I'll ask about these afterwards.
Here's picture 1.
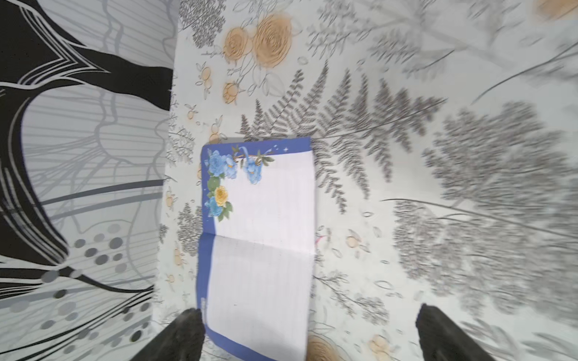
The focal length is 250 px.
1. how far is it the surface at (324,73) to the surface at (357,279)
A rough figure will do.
roughly 14 cm
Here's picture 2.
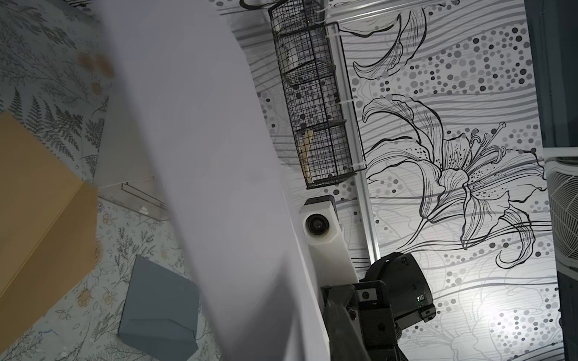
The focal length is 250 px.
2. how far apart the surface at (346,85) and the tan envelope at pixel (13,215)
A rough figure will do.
roughly 61 cm
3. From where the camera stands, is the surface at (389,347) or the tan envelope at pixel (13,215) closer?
the surface at (389,347)
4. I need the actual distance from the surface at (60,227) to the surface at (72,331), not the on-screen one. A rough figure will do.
roughly 12 cm
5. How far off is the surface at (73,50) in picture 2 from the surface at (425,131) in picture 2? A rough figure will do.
roughly 73 cm
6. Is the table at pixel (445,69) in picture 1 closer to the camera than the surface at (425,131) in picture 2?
yes
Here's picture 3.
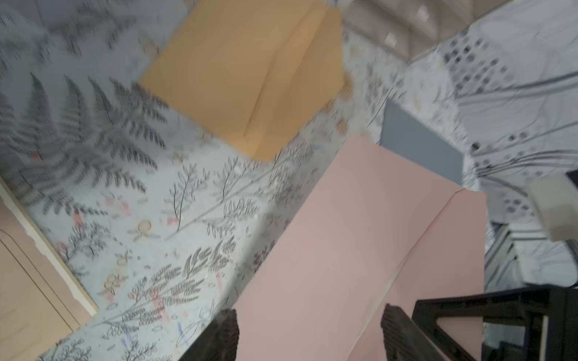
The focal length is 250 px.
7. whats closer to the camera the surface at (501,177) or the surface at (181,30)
the surface at (181,30)
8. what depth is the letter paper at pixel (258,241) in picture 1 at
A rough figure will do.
roughly 22 cm
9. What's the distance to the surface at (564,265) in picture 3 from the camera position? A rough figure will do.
roughly 46 cm
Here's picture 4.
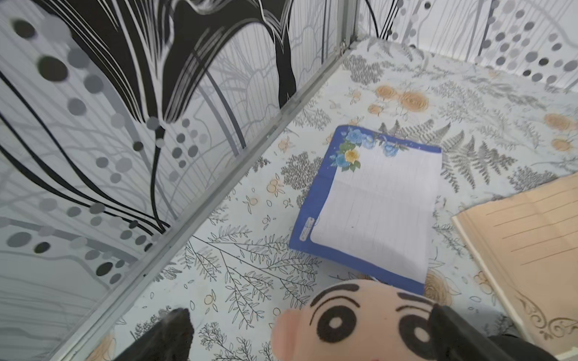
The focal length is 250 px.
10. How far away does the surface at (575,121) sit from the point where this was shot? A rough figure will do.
roughly 31 cm
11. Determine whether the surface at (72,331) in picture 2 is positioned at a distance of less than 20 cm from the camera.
no
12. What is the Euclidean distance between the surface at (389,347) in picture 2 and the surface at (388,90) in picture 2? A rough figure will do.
roughly 59 cm
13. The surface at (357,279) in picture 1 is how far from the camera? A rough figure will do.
roughly 17 cm
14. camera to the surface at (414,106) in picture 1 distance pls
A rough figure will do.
roughly 15 cm
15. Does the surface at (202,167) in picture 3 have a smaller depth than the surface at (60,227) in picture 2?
yes
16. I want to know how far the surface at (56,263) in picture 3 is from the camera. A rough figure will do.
roughly 18 cm
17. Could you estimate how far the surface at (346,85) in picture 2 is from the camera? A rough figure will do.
roughly 61 cm
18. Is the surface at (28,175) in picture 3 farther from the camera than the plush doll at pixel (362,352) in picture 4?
yes
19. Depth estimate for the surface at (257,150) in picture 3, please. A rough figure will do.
roughly 26 cm
